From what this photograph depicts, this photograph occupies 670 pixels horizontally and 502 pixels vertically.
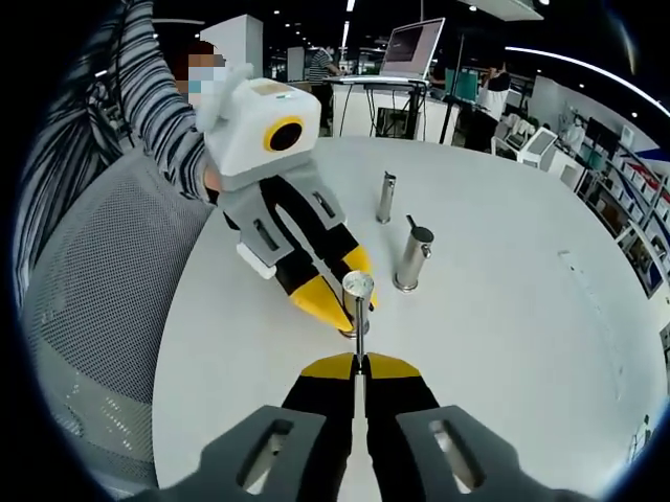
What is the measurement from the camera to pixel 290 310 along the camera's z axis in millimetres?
190

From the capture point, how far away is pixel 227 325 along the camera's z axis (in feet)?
0.569

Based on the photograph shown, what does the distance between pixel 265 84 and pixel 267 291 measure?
0.578 ft

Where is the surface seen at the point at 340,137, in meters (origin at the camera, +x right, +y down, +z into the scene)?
(-0.020, -0.308, 0.517)

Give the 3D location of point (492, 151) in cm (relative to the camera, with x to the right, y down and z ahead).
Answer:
(137.5, -100.5, 161.7)

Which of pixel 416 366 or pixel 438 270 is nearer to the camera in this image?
pixel 416 366

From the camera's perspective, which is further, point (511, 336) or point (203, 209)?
point (203, 209)

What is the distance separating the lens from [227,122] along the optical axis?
0.098 metres

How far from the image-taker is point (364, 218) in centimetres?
28.4

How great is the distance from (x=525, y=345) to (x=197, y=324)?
33.0 cm

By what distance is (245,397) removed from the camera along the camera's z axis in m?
0.132

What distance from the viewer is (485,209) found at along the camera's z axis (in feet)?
1.066

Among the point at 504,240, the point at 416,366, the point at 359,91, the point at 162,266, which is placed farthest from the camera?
the point at 359,91

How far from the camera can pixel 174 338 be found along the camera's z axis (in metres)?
0.155

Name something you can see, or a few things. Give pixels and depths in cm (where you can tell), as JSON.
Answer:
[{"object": "wire", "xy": [359, 331]}, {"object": "pin", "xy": [357, 299], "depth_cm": 13.2}]

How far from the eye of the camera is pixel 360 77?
43.1cm

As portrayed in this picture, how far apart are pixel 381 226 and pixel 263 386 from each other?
219mm

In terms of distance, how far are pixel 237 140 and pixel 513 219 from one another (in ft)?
1.373
